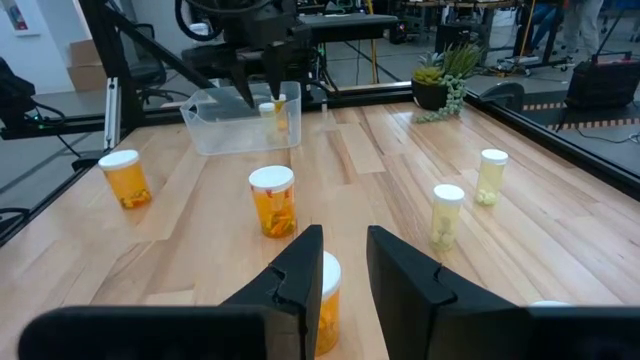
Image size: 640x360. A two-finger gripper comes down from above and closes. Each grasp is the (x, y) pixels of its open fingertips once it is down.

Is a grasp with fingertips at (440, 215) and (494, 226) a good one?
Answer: No

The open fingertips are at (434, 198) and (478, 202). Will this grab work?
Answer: No

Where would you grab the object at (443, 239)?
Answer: [[419, 214], [471, 223]]

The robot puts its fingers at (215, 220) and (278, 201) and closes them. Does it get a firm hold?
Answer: No

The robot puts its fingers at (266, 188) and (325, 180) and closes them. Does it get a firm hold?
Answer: No

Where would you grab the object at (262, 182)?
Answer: [[244, 206], [305, 196]]

